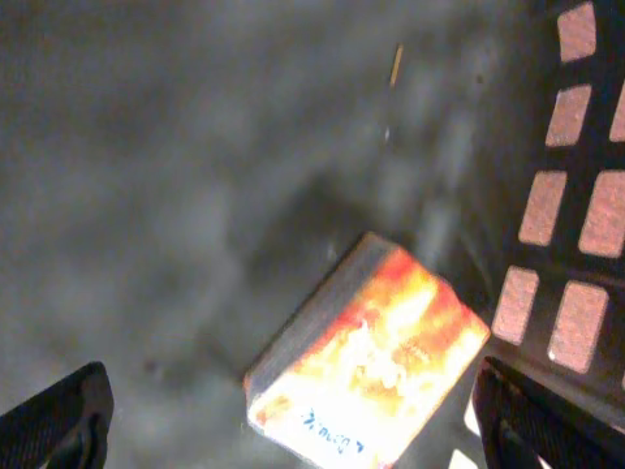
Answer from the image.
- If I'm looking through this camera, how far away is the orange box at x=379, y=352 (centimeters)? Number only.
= 13.9
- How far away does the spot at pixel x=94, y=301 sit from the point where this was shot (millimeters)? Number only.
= 133
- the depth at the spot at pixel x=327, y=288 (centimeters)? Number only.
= 15.3
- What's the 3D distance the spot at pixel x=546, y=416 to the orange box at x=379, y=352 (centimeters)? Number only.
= 7.0
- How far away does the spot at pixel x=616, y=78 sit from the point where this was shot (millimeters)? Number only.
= 136
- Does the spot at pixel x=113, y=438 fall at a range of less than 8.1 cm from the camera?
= no
